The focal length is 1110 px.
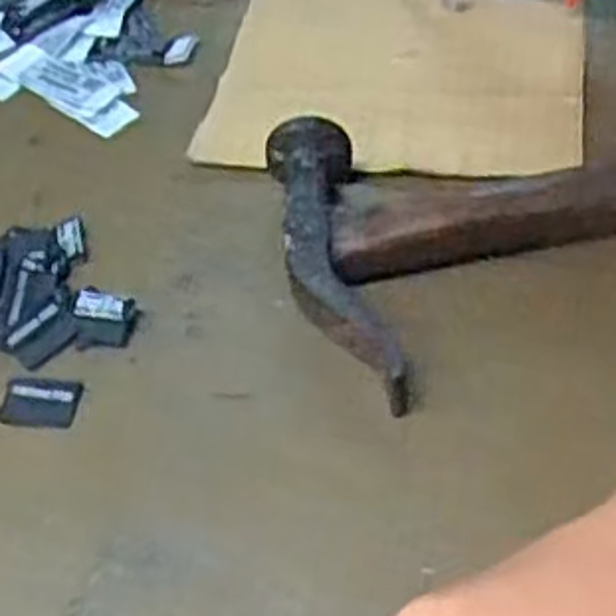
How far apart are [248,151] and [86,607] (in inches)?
7.89

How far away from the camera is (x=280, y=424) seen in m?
0.364

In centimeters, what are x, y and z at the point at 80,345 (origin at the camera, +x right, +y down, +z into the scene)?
(-8.0, 1.3, 39.1)

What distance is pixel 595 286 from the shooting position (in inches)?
15.26

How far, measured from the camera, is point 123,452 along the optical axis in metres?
0.360

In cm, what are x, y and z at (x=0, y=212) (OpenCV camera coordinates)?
(-12.6, -3.9, 45.3)

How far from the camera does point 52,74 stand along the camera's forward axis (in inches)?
19.78

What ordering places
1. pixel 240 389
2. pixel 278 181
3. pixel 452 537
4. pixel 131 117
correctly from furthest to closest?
pixel 131 117, pixel 278 181, pixel 240 389, pixel 452 537

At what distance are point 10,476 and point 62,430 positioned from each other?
0.022 meters

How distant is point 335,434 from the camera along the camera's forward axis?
360mm

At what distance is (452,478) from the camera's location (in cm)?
34.8

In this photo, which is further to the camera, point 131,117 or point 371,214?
point 131,117

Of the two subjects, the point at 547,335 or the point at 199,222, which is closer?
the point at 547,335

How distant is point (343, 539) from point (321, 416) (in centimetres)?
4.5

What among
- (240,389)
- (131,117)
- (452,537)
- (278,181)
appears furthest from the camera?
(131,117)

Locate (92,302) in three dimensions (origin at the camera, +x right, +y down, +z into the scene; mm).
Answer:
(-77, -2, 396)

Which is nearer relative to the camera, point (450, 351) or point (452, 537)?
point (452, 537)

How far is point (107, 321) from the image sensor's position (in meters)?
0.391

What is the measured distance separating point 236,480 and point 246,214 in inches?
4.75

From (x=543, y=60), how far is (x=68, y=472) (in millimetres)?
274

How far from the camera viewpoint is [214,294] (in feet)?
1.328

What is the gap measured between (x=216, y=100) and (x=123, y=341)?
0.452ft

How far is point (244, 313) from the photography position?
1.300ft
